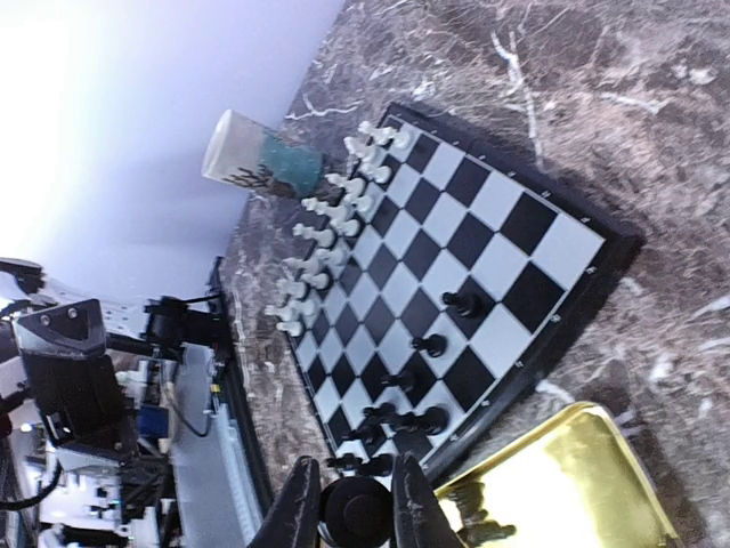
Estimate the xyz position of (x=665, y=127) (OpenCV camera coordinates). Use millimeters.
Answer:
(173, -82, 160)

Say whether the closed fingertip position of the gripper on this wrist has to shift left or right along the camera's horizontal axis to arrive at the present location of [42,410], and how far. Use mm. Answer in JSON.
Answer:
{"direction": "left", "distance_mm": 212}

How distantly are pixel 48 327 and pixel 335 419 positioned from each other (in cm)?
23.8

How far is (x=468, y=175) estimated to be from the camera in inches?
10.33

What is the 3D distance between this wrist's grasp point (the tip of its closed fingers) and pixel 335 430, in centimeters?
24.0

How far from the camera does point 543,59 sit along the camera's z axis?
0.239 meters

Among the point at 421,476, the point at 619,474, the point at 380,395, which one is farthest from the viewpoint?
the point at 380,395

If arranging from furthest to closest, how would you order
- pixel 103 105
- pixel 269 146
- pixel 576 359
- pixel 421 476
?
pixel 103 105, pixel 269 146, pixel 576 359, pixel 421 476

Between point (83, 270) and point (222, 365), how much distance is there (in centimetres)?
42.6

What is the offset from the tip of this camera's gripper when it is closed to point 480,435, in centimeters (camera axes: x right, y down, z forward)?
(7.4, 4.3, 11.7)

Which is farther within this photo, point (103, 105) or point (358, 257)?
point (103, 105)

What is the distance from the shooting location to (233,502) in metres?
0.498

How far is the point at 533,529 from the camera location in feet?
0.565

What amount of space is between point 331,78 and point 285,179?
210 mm

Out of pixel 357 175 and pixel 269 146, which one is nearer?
pixel 357 175

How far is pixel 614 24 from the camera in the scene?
0.189 metres

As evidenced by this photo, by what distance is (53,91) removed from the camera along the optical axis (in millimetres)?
522

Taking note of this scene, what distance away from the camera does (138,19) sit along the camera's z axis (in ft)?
1.743

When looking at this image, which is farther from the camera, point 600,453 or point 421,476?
point 600,453

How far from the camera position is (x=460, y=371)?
0.230 meters

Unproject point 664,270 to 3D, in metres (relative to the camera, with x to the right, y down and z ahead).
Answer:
(0.155, -0.003, 0.154)

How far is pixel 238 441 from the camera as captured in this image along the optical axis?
52.5 cm

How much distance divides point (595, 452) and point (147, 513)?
4.085 ft

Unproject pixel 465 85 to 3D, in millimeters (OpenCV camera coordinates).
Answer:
(97, -166, 305)

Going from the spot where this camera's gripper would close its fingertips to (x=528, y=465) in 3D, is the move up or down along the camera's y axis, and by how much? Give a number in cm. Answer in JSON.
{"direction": "down", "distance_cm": 5.6}

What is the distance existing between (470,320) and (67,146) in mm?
772

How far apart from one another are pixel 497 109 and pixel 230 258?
0.607 metres
